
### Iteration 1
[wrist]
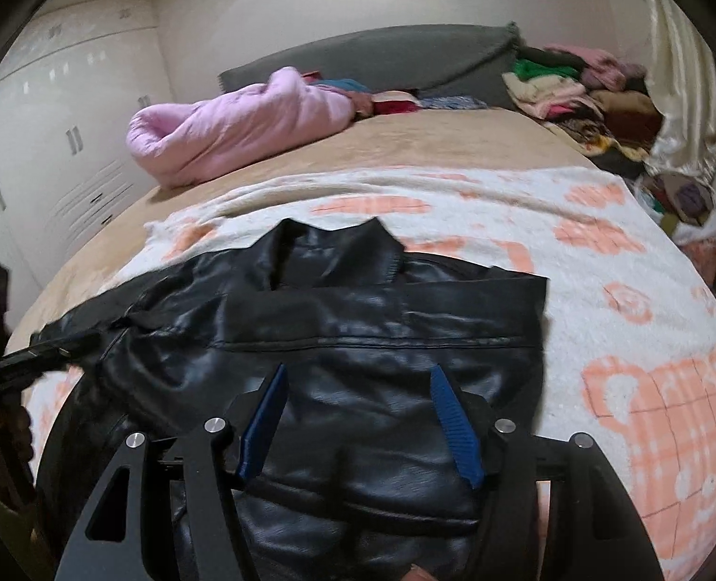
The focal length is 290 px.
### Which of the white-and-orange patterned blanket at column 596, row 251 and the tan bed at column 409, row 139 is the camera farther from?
The tan bed

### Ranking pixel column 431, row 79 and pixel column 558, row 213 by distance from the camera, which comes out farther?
Pixel column 431, row 79


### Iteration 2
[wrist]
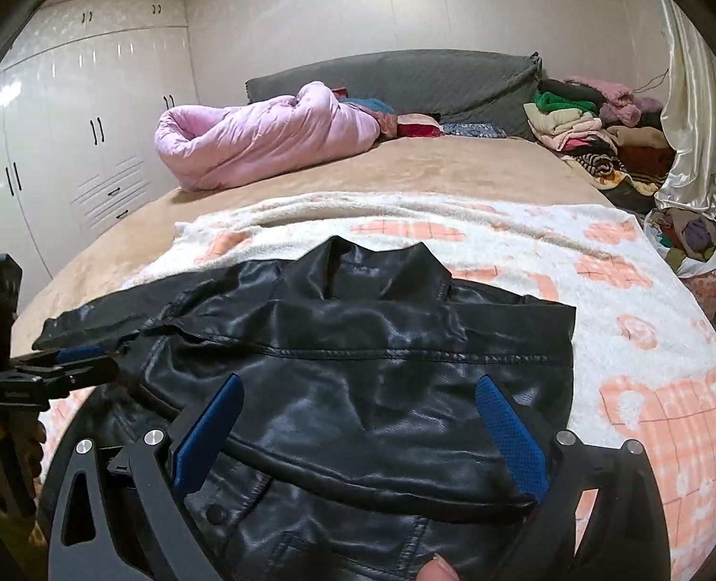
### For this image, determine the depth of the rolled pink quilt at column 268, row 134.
85.8 cm


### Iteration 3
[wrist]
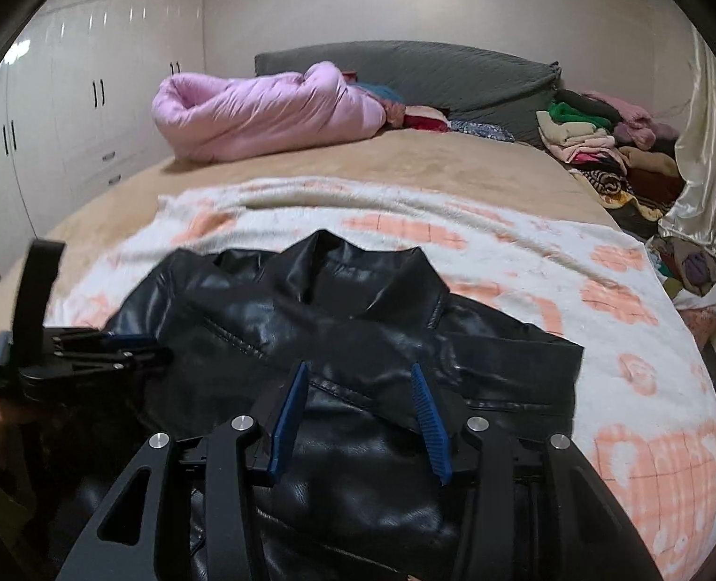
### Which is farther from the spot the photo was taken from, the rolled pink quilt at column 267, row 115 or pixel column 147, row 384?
The rolled pink quilt at column 267, row 115

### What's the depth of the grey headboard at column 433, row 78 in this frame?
141.4 cm

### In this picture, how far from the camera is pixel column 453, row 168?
73.8 cm


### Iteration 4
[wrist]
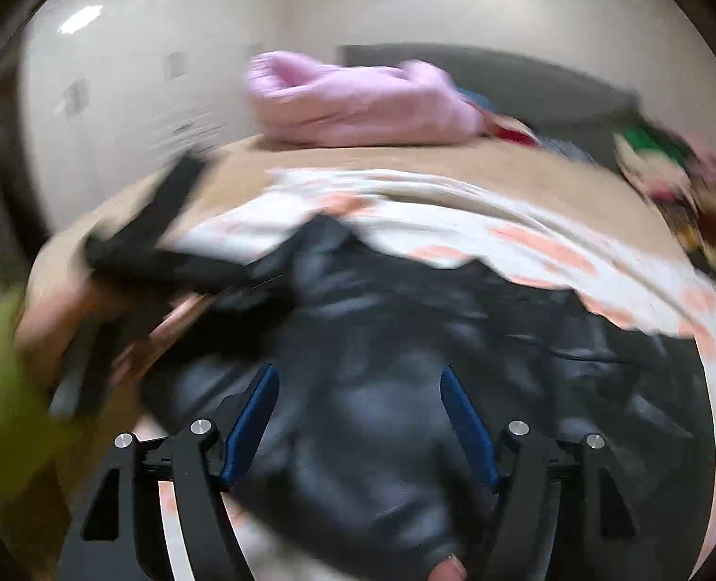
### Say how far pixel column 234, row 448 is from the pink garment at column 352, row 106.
97.5 cm

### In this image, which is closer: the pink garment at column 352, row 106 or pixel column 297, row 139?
The pink garment at column 352, row 106

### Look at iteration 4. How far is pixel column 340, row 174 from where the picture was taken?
58.7 cm

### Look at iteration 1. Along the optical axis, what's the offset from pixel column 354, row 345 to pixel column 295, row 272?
11.0 cm

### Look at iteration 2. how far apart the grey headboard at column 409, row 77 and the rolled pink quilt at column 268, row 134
125.2 cm

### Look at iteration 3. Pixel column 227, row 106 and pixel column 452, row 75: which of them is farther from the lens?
Pixel column 452, row 75

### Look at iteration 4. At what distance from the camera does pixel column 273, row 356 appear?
20.0 cm

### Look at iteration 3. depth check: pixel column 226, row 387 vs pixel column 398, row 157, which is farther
Pixel column 398, row 157

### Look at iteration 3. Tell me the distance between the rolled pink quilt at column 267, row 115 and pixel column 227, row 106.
14.8 cm

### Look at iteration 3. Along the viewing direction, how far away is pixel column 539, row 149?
135.1 cm

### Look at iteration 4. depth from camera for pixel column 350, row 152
83.1 cm

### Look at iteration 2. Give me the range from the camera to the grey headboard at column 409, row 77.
149.5 cm

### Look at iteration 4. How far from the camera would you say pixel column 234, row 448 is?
6.5 cm

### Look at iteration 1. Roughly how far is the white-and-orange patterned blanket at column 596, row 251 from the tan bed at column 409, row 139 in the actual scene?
69.2 cm

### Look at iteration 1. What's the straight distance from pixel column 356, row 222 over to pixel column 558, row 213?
29.5 cm

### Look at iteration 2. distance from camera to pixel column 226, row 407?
9.2 cm

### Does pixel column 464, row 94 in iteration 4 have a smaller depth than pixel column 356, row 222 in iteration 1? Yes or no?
No

